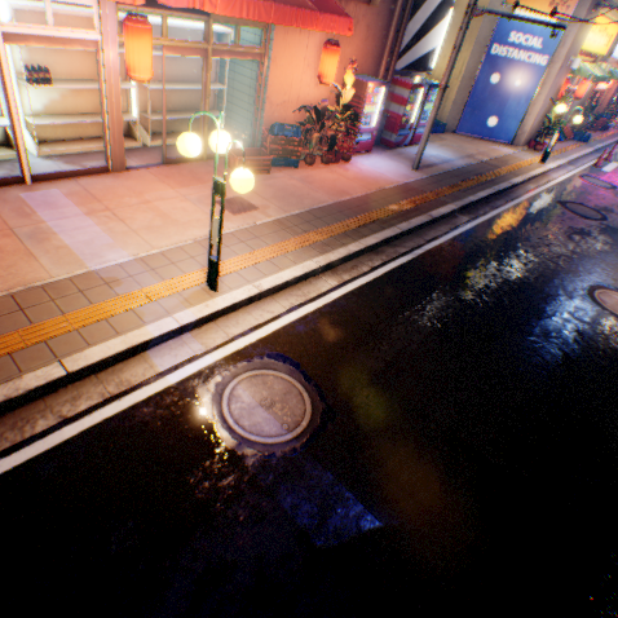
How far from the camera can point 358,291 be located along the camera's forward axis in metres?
7.14

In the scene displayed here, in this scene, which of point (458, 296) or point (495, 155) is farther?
point (495, 155)

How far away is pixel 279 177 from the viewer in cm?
1000

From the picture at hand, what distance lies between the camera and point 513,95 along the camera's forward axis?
1675cm

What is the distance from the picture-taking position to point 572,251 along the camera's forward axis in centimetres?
1044

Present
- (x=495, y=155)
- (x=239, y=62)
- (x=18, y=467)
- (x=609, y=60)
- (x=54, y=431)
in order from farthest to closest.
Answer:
(x=609, y=60), (x=495, y=155), (x=239, y=62), (x=54, y=431), (x=18, y=467)

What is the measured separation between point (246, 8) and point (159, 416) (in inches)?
286

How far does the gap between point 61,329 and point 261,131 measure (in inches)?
300

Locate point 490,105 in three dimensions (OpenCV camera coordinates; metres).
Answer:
(7.58, -8.51, 16.98)

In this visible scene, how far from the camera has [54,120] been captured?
8.34 m

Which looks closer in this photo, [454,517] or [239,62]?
[454,517]

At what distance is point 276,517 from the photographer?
3923mm

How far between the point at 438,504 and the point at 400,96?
12499 mm

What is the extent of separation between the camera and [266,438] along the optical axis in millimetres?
4548

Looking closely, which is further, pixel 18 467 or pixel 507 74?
pixel 507 74

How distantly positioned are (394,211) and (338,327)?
460 cm

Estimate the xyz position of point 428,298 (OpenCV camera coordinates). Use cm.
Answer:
(214, -20, 741)

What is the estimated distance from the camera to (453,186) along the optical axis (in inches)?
474

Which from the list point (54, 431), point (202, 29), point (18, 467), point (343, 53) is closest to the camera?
point (18, 467)

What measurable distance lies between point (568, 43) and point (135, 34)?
17047 mm

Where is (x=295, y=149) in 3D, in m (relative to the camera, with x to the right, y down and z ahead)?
(-0.34, -4.05, 10.33)

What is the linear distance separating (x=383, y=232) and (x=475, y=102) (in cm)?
1199

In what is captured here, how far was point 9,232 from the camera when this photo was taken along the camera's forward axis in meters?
6.19
